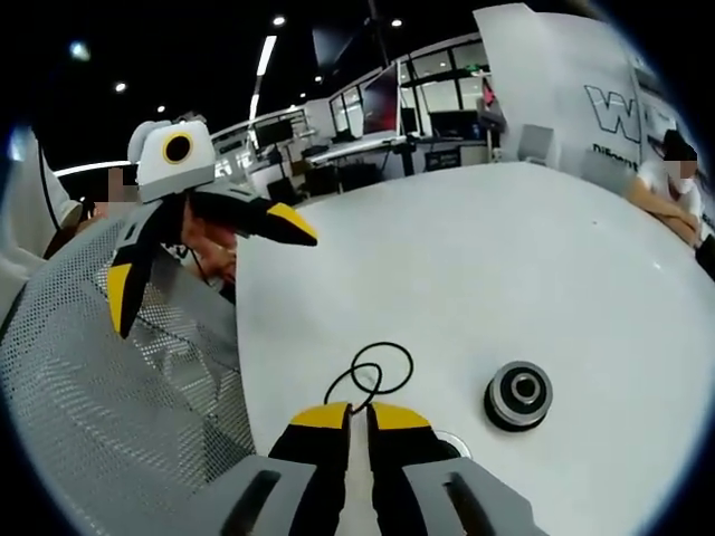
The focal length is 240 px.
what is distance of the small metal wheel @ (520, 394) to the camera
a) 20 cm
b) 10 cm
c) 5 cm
b
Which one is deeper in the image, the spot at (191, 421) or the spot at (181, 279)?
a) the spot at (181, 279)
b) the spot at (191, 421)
a
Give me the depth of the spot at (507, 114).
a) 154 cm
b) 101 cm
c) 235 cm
a
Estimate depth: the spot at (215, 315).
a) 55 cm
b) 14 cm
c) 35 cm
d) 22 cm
d
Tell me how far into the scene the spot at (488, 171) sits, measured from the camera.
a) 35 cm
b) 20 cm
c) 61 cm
c
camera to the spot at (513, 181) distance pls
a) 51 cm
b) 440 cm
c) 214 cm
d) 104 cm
a
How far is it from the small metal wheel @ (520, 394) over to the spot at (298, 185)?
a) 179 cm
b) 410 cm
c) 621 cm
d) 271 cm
b
